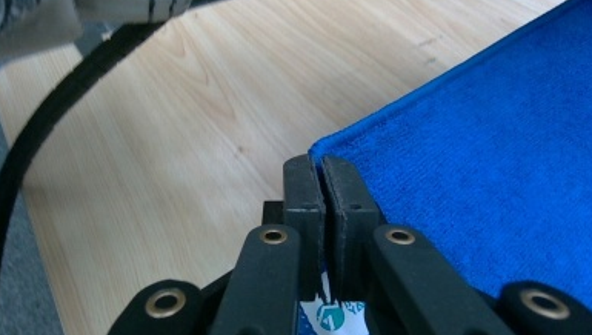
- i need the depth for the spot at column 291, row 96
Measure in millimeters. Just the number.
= 243
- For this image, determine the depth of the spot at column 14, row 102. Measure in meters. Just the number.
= 0.220
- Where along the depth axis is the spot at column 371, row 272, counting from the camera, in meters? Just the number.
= 0.072
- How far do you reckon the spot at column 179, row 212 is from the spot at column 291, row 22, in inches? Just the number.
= 8.1
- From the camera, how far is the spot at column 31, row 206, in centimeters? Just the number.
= 17.7
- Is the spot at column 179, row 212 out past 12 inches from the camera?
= Nope.
